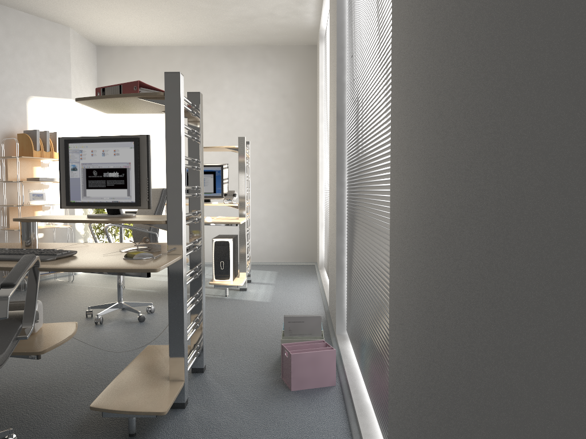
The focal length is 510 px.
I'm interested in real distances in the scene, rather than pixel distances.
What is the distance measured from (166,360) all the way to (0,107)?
4.13 m

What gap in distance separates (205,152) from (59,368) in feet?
14.5

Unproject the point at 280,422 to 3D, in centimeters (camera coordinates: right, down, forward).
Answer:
(-6, 90, 224)

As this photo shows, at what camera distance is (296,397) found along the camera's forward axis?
2.52 m

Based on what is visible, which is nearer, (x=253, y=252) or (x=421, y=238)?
(x=421, y=238)

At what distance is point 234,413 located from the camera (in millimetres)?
2338

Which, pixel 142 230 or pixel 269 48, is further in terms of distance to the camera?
pixel 269 48

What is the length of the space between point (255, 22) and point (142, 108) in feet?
12.2

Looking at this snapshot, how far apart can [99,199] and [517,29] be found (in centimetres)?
239

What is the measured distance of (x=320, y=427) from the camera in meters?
2.19

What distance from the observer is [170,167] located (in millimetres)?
2320

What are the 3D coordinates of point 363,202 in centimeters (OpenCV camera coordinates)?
(35, -9, 255)

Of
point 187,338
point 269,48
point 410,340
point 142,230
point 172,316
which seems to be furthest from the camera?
point 269,48

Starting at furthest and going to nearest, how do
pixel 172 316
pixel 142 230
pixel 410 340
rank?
pixel 142 230 → pixel 172 316 → pixel 410 340

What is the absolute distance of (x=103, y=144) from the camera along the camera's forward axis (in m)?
2.59

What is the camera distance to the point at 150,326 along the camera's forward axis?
385 centimetres

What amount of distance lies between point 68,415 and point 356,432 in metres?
1.31

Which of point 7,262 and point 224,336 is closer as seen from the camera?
point 7,262

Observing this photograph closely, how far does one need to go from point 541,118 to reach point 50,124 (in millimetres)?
6276

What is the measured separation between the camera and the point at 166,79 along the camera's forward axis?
230cm

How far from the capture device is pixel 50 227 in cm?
546

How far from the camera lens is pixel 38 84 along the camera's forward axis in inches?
226

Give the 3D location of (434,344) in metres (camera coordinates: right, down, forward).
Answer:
(0.26, 0.23, 0.94)
